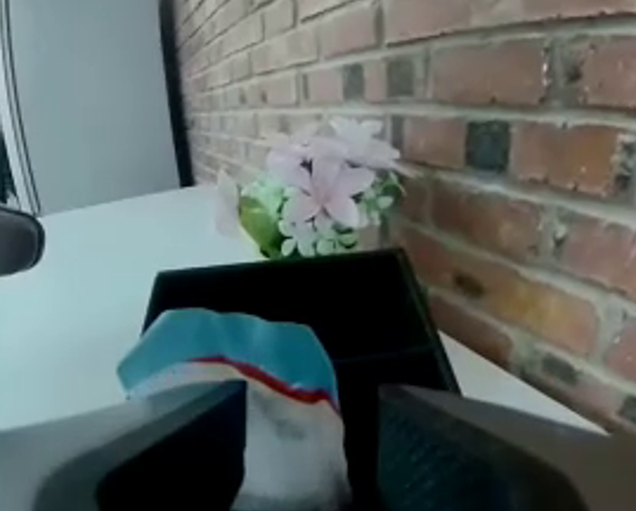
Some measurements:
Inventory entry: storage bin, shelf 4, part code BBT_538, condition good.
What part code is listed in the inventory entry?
The part code listed is BBT_538.
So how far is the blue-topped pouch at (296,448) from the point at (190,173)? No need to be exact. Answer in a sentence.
The blue-topped pouch at (296,448) and the point at (190,173) sit about 1344 millimetres from each other.
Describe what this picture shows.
A gripper holds a blue and white item with a red stripe over a black open box on a white table, with pink and white flowers behind it and a brick wall alongside.
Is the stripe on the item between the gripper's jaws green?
No, the stripe on that item is red.
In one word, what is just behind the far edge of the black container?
Flowers
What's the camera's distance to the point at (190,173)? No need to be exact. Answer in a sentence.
From the look of it, the point at (190,173) is 1300 millimetres from the camera.
